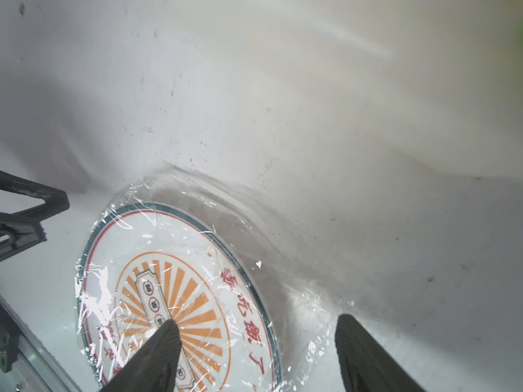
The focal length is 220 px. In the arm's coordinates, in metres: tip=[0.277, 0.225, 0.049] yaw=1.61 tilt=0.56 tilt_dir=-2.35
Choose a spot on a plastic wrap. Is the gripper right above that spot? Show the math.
Plastic wrap: at (305, 294)
Where the gripper would land: (258, 286)
Gap right in the image ≈ 0.026 m
Gap up in the image ≈ -0.002 m
Image right, in the arm's axes = (cos(yaw), sin(yaw)) = (cos(1.61), sin(1.61)) = (-0.039, 0.999)
Image up, in the arm's axes = (-sin(yaw), cos(yaw)) = (-0.999, -0.039)
Move = gap right · image right + gap up · image up = 0.026 · (-0.039, 0.999) + (-0.002) · (-0.999, -0.039) = (0.001, 0.026) m
New position = tip + move = (0.277, 0.225) + (0.001, 0.026) = (0.278, 0.251) m
Distance to move = √(0.001² + 0.026²) = 0.026 m
Lined up (within 0.02 m)? 0.026 ≥ 0.02, so no
